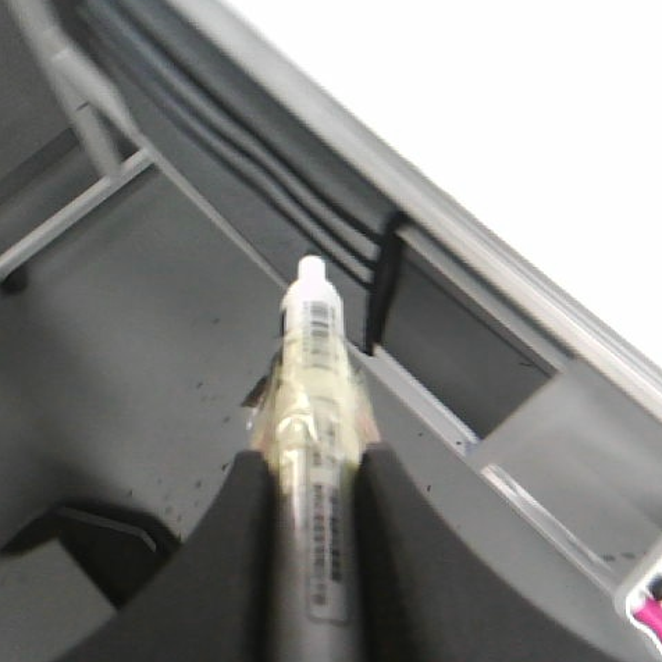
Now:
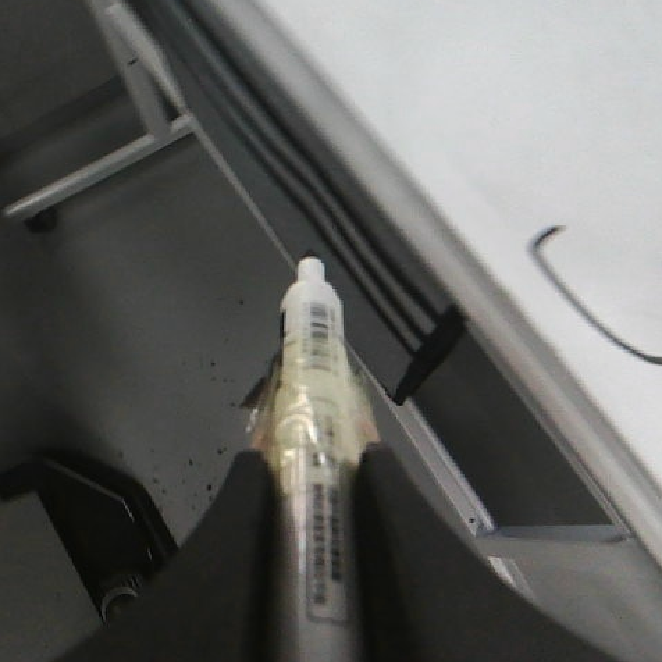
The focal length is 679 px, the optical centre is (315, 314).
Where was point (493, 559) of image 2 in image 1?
[484, 472]
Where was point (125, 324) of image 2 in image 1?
[112, 367]
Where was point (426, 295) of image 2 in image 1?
[363, 223]
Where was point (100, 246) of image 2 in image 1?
[74, 300]
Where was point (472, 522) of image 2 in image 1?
[458, 444]
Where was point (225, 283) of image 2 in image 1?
[198, 309]
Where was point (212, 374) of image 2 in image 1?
[203, 395]
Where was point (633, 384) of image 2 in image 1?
[512, 204]
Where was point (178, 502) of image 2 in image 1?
[195, 521]
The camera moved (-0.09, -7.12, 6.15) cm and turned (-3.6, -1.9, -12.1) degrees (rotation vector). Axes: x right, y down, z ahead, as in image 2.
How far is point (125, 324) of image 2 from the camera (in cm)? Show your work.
In image 1: (112, 367)
Lens distortion: small
Corrected for the turn = (112, 367) rotated by (3.6, 1.9, 12.1) degrees = (134, 283)
Parallax in y = 283 - 324 = -41 px
Pixels from centre = 283 - 314 = -31 px
Depth = (focal length * move down - pixels from centre * move ahead) / parallax = (679 * (-7.12) - (-31) * 6.15) / (-41) = (-4834.48 - (-190.65)) / (-41) = -4643.83 / (-41) = 113.3 cm
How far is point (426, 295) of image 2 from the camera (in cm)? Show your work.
In image 1: (363, 223)
Lens distortion: small
Corrected for the turn = (363, 223) rotated by (3.6, 1.9, 12.1) degrees = (409, 194)
Parallax in y = 194 - 295 = -101 px
Pixels from centre = 194 - 314 = -120 px
Depth = (focal length * move down - pixels from centre * move ahead) / parallax = (679 * (-7.12) - (-120) * 6.15) / (-101) = (-4834.48 - (-738)) / (-101) = -4096.48 / (-101) = 40.6 cm
